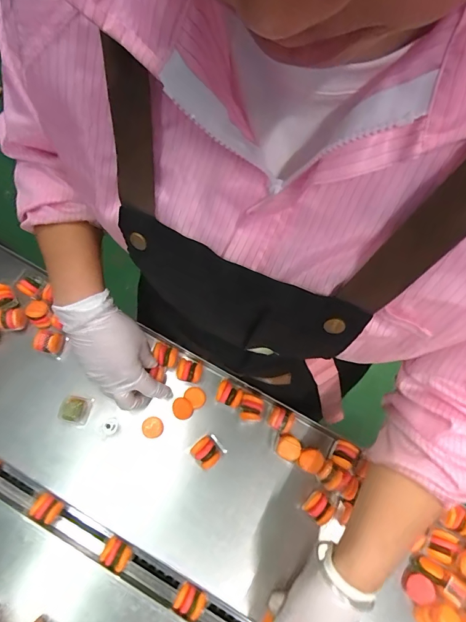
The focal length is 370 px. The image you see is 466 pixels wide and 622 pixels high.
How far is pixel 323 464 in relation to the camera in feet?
1.50

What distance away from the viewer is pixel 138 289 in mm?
648

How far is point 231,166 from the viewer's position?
258 mm

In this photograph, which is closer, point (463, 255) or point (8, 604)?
point (463, 255)

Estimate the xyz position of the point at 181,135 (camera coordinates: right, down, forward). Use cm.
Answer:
(-3.6, -12.2, 26.0)

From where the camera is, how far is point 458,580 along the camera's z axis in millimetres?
423

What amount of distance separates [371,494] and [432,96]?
339 mm

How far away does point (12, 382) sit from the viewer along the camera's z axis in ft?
1.64

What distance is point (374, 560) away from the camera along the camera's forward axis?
32.8 centimetres

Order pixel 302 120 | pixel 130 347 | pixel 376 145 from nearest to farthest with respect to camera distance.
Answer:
pixel 376 145 < pixel 302 120 < pixel 130 347

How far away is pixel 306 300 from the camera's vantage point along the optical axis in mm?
264

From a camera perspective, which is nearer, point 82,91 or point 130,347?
point 82,91

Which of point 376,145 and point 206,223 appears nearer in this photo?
point 376,145

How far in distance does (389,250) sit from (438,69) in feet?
0.31

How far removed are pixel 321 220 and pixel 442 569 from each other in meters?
0.45

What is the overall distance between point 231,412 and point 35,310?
0.972 ft

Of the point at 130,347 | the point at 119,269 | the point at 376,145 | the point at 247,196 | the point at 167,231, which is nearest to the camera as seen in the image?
the point at 376,145

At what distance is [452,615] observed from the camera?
0.41 m

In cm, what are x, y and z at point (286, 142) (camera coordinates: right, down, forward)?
(3.5, -10.9, 24.1)

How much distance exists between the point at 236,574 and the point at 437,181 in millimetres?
449

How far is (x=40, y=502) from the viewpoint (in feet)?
1.45

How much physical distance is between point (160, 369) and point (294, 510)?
0.24 meters

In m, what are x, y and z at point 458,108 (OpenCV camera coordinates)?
(0.100, -0.090, 0.167)
